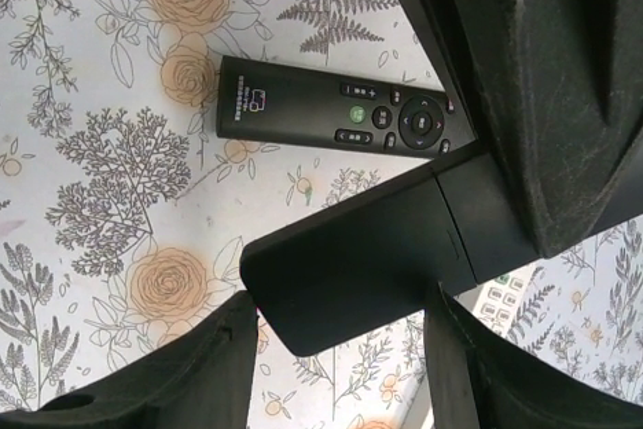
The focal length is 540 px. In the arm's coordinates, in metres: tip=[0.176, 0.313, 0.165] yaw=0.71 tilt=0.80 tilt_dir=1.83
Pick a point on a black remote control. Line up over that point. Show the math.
Black remote control: at (268, 101)
Where the gripper would land: (341, 299)
Gap right in the image ≈ 0.019 m, after correcting for the viewing angle (in raw pixels, the point is left of the landing spot)
Gap up in the image ≈ 0.062 m
Image right, in the arm's axes = (cos(yaw), sin(yaw)) = (cos(0.71), sin(0.71)) = (0.758, 0.652)
Image up, in the arm's axes = (-sin(yaw), cos(yaw)) = (-0.652, 0.758)
Move = gap right · image right + gap up · image up = 0.019 · (0.758, 0.652) + 0.062 · (-0.652, 0.758) = (-0.026, 0.059) m
Target = tip + move = (0.176, 0.313) + (-0.026, 0.059) = (0.150, 0.372) m
Distance to move = √((-0.026)² + 0.059²) = 0.064 m
Lined up before the move (within 0.02 m)? 0.064 ≥ 0.02, so no
